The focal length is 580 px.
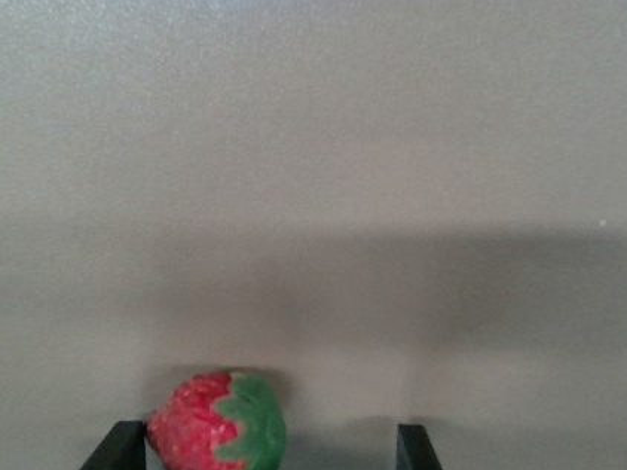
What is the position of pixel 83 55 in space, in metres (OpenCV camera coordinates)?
(-0.056, -0.044, 0.140)

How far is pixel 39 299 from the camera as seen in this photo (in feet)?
0.497

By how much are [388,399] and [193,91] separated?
3.71 inches

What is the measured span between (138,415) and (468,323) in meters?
0.092

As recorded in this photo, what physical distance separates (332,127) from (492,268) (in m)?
0.054

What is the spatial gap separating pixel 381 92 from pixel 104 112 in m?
0.068

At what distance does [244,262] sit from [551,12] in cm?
9.6

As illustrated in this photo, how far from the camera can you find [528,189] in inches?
5.62

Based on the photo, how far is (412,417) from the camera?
15.5 cm

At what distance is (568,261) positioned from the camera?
146 mm

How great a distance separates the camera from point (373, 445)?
15.6 centimetres

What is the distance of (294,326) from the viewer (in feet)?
0.495

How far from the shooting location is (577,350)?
0.492 ft

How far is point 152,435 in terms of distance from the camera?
0.143m

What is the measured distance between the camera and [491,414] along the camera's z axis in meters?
0.154

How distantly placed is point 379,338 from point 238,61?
0.257 ft

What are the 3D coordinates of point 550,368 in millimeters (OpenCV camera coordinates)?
(63, 35, 151)

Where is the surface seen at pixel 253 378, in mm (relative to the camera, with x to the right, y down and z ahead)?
(-15, 37, 148)
